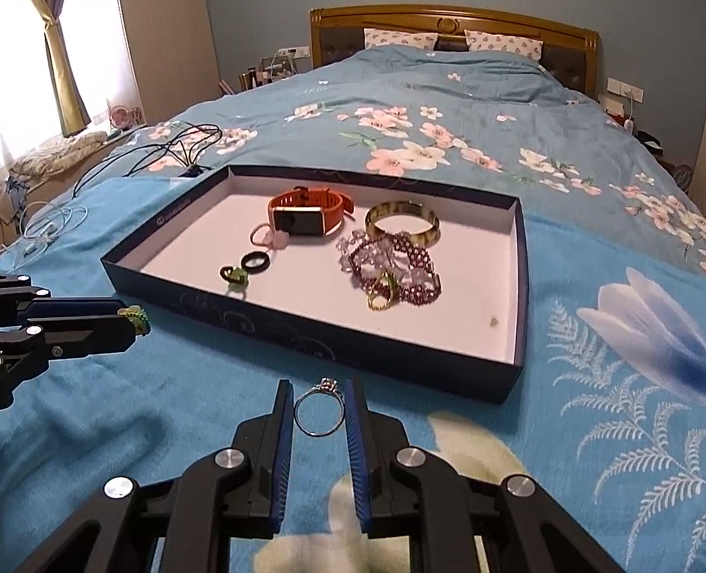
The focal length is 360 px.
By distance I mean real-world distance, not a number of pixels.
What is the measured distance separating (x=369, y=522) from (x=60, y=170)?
2.345 metres

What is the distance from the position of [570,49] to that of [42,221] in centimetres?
234.1

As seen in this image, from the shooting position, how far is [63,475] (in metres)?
0.131

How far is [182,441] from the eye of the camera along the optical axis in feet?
0.519

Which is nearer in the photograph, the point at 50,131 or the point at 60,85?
the point at 60,85

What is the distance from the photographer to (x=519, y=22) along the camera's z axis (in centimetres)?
147.7

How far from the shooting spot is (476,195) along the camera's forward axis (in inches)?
11.65

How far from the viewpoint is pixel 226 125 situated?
3.275 ft

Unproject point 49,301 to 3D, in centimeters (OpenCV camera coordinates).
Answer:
(-14.7, 0.5, 13.0)

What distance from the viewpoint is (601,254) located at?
0.264 metres

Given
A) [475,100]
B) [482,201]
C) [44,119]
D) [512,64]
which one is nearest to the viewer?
[482,201]

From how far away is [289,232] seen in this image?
29.2 centimetres

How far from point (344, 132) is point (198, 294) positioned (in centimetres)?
51.5

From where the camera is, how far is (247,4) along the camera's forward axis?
2013 millimetres

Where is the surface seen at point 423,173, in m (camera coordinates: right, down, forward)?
(0.110, -0.173, 0.531)

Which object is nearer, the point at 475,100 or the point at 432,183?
the point at 432,183

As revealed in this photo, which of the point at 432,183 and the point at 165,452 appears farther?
the point at 432,183

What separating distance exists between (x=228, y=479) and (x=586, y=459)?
0.169m

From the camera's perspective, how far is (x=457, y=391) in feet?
0.575

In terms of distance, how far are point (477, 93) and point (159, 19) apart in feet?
7.275

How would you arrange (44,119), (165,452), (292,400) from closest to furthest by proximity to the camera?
(292,400) < (165,452) < (44,119)

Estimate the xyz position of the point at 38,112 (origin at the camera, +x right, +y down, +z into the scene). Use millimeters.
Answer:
(-2065, -1227, 1521)

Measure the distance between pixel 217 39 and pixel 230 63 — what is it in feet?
0.816
